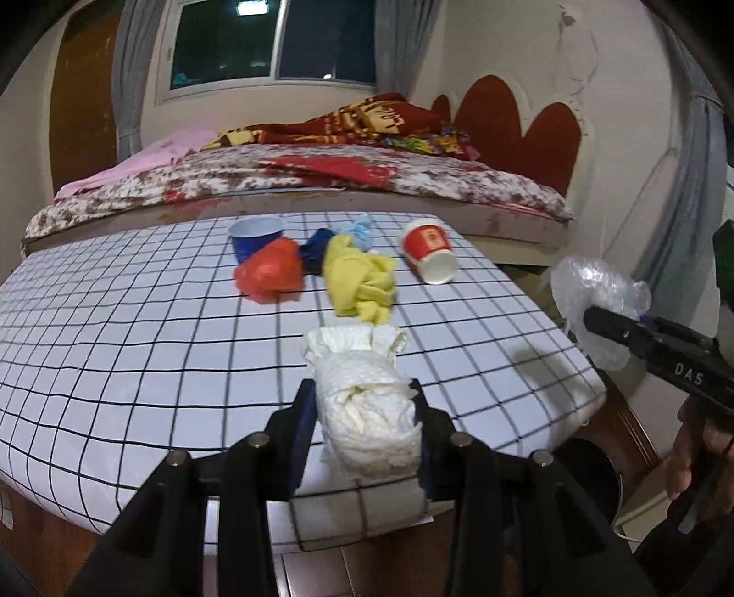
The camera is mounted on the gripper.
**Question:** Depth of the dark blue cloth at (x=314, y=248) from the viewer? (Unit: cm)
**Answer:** 32.8 cm

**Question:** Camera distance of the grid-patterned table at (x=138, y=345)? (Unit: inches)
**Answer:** 8.9 in

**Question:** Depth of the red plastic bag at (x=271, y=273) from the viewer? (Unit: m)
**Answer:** 0.285 m

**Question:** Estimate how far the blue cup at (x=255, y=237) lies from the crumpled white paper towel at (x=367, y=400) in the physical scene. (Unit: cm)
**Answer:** 30.1 cm

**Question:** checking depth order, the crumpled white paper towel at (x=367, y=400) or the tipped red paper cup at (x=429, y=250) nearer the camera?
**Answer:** The crumpled white paper towel

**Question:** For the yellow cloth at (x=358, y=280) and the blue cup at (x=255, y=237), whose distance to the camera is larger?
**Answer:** The blue cup

